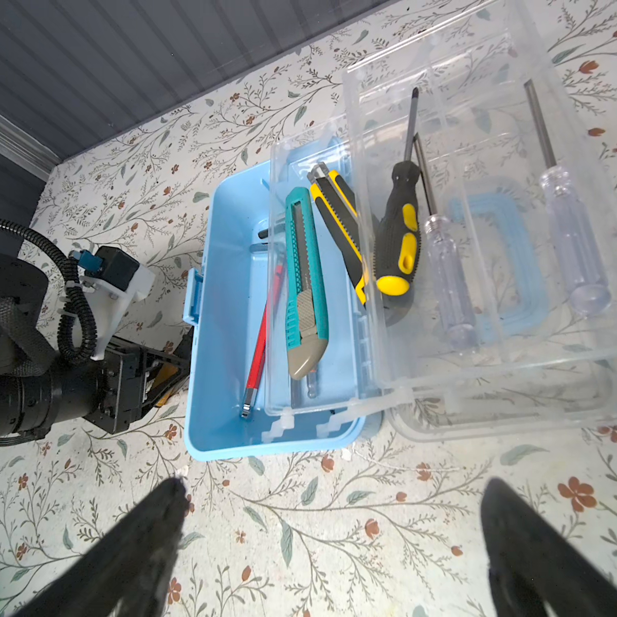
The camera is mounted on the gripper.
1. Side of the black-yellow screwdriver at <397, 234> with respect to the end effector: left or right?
right
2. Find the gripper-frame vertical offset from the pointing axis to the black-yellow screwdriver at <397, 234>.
Up 3.1 cm
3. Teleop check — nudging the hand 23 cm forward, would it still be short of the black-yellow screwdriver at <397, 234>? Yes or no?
No
